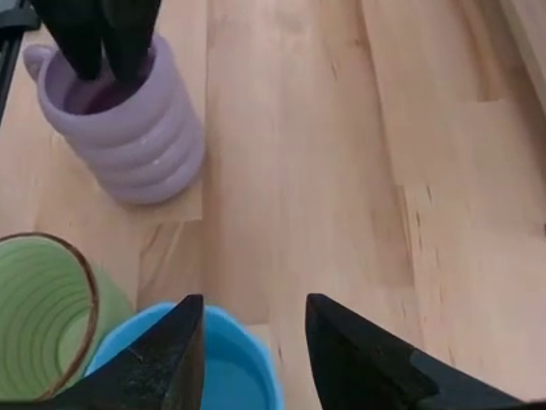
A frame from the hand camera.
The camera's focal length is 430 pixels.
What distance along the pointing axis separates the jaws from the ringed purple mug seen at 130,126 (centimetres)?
Approximately 15.7 centimetres.
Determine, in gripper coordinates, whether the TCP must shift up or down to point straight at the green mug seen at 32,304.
In the gripper frame, pointing straight at the green mug seen at 32,304 requires the gripper to move down.
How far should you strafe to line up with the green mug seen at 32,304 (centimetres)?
About 12.2 centimetres to the left.
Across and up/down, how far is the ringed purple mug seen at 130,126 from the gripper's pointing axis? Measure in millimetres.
Shift 62 millimetres to the left and 28 millimetres up.
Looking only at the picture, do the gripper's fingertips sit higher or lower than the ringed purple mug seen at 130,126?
In the picture, the gripper's fingertips appear lower than the ringed purple mug seen at 130,126.
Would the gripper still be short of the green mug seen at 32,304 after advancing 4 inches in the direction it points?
Yes
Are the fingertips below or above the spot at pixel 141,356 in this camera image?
The fingertips appear above the spot at pixel 141,356 in the camera image.
